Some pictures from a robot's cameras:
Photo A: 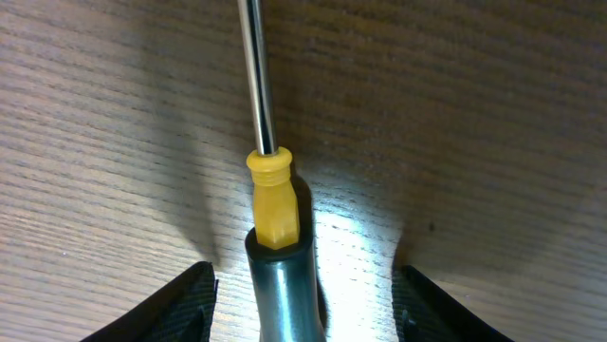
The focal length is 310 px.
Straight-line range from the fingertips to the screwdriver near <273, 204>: 3.3cm.
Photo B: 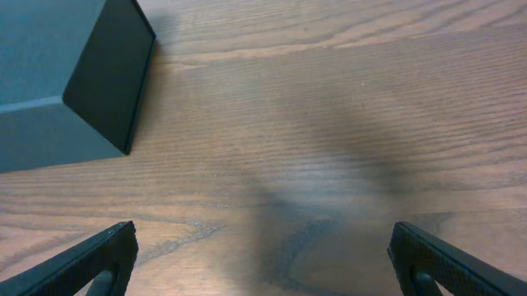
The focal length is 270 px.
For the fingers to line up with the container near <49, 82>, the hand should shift 15.6cm left.
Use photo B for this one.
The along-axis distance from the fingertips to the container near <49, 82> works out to 12.3cm.
